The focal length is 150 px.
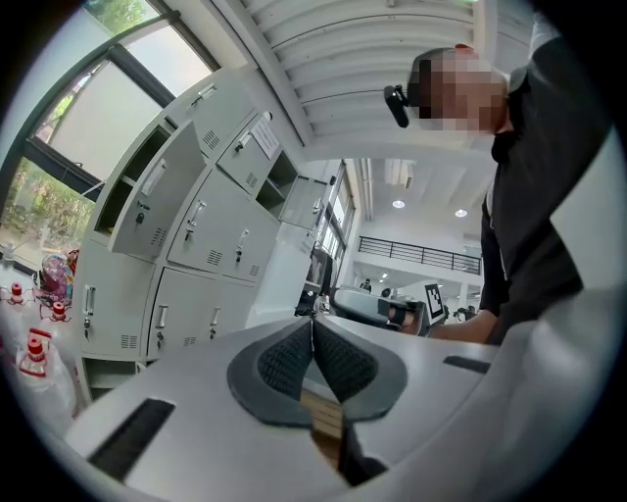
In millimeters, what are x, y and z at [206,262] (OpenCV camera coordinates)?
(-489, 68, 594)

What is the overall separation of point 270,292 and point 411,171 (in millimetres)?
5202

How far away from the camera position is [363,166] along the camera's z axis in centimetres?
420.5

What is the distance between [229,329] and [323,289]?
1.982m

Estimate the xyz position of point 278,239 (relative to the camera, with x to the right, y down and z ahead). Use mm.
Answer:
(-245, -58, 1053)

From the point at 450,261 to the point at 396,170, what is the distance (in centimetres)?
431.2

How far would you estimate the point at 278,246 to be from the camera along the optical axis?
104.1 cm

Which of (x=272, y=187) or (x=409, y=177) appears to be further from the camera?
(x=409, y=177)

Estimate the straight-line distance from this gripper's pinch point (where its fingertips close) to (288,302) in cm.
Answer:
121.3

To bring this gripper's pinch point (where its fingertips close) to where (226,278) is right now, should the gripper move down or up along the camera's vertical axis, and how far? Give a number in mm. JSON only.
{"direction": "down", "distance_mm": 113}

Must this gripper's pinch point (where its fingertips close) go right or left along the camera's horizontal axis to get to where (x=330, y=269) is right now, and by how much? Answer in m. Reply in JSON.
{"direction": "right", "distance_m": 0.343}

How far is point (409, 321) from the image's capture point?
0.171 metres

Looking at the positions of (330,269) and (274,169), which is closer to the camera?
(274,169)

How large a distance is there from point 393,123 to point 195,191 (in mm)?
2008

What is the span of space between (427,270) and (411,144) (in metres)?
5.700

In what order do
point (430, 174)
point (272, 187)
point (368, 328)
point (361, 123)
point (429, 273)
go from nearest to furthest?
1. point (368, 328)
2. point (272, 187)
3. point (361, 123)
4. point (430, 174)
5. point (429, 273)

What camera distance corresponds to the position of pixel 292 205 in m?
1.056

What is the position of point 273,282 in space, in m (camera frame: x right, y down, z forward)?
(-0.271, 0.247, 1.002)

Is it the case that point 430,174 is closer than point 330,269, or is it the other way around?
point 330,269

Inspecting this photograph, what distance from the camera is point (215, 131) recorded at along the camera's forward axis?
0.481 metres

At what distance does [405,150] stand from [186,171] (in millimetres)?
1891

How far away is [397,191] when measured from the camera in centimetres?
482.9

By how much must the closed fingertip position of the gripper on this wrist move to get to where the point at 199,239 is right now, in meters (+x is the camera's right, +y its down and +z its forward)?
(-0.497, -0.088, 0.439)

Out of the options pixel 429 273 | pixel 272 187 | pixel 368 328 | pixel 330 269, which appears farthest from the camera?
pixel 429 273

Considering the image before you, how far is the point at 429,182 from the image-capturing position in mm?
3884

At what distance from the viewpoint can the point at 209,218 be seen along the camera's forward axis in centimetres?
57.5

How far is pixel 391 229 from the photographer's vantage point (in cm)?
596.5
